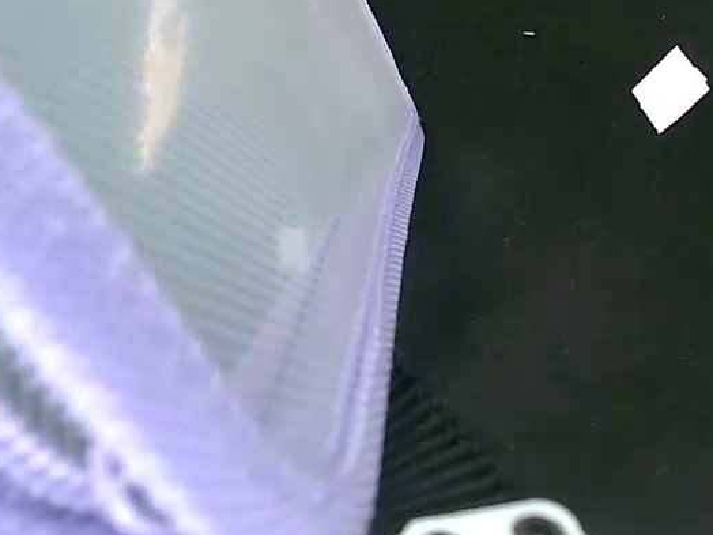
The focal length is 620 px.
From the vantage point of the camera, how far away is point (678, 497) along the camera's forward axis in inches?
11.45

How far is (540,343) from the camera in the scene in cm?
26.7

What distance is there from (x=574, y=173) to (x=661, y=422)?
121mm

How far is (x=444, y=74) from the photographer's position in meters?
0.233

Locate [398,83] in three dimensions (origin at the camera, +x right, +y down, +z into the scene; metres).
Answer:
(0.016, -0.069, 0.231)

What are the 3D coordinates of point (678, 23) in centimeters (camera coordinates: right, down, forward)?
(11.9, -9.0, 23.0)

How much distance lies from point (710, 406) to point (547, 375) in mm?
74

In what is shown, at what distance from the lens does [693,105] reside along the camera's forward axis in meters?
0.239

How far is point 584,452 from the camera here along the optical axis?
282 millimetres

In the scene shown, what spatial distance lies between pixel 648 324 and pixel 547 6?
0.449 ft

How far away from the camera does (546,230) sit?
253 millimetres

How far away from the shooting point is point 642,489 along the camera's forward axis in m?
0.289

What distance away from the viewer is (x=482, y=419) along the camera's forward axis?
0.907 ft

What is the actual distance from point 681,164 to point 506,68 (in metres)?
0.080

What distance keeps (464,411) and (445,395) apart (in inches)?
0.45

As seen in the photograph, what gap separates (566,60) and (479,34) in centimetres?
3.5

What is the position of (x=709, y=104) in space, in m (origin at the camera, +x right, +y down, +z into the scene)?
(0.135, -0.063, 0.239)

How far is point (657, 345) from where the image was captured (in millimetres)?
268
